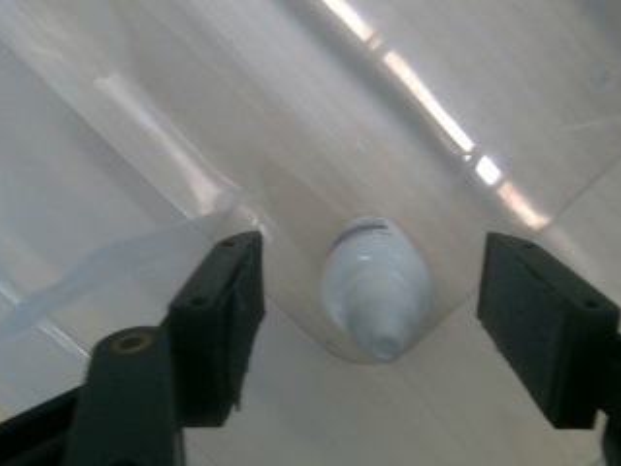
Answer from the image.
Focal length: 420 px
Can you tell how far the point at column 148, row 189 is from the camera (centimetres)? 17.4 cm
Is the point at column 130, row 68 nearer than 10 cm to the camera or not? no
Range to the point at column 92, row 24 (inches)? 6.4 in
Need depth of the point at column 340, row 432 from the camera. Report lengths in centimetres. 18.6 cm
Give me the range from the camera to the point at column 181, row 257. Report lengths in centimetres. 17.7 cm
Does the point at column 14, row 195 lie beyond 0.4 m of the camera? no
